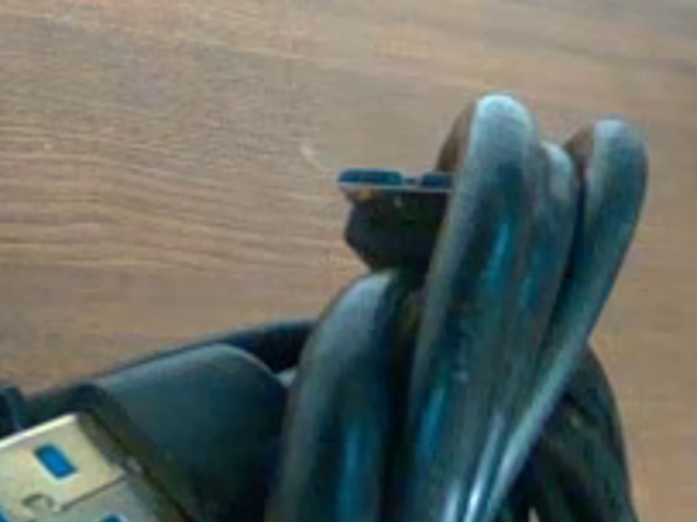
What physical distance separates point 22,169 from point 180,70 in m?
0.09

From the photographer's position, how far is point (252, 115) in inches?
17.89

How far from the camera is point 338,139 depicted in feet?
1.55

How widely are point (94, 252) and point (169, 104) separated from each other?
3.18 inches

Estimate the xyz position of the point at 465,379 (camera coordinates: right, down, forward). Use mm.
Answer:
(8, 9, 80)

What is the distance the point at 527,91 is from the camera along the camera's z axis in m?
0.56

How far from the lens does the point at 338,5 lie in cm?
52.2

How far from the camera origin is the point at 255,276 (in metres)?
0.41

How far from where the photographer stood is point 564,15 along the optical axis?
62.2cm

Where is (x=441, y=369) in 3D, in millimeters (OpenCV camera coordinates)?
(7, 8, 80)

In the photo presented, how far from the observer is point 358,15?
526mm

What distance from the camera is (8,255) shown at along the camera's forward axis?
0.36 m

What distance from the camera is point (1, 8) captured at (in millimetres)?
416

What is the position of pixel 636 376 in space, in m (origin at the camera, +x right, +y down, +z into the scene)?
(0.128, 0.052, 0.496)
